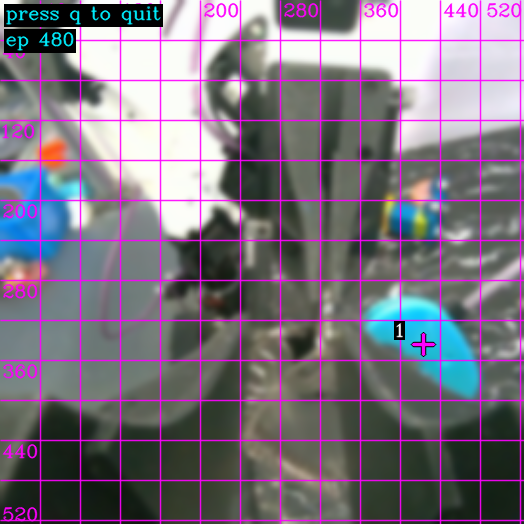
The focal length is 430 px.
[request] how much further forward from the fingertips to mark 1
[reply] 8 mm
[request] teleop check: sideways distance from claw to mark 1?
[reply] right: 53 mm
